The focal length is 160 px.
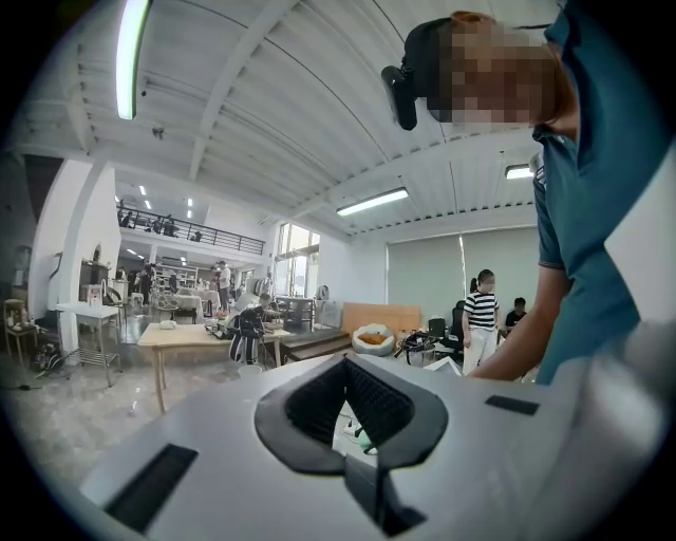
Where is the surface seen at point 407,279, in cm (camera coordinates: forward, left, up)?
(355.2, -161.5, -18.1)

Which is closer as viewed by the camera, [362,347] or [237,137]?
[237,137]

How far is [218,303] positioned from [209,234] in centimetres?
268.5

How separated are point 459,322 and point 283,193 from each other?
3.944m

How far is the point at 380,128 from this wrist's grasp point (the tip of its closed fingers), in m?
1.988

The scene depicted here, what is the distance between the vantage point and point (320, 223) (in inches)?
144.36

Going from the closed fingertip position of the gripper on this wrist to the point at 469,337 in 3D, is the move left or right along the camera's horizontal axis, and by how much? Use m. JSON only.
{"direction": "right", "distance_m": 1.545}

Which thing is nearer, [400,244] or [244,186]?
[244,186]

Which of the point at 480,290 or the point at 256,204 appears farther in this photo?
the point at 256,204

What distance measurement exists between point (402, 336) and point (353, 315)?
4.686 ft

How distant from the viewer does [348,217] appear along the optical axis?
3.444m

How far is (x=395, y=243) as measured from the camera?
3804 millimetres

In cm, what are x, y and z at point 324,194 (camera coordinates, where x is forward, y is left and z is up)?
(249.6, 22.5, 128.5)

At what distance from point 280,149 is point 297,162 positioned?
29.2cm

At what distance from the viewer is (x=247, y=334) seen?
1262 mm

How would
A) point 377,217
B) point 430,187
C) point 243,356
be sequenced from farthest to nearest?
1. point 377,217
2. point 430,187
3. point 243,356

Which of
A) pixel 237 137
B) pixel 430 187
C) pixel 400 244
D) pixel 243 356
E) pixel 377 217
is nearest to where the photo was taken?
pixel 243 356

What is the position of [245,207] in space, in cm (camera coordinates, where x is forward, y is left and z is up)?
(256.9, 170.3, 118.2)

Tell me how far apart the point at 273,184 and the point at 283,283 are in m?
3.834

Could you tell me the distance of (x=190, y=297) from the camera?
2258 mm

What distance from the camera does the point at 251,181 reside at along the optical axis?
7.132ft

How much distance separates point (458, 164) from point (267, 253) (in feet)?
20.036

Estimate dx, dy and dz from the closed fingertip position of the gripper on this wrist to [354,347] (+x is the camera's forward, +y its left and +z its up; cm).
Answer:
(304.8, -33.1, -153.8)

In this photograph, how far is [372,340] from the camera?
3.067 meters

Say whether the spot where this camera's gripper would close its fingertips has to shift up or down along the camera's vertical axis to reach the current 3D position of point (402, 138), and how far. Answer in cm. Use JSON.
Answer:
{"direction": "up", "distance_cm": 151.9}

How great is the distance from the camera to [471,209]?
251.1cm

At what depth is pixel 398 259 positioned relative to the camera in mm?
3727
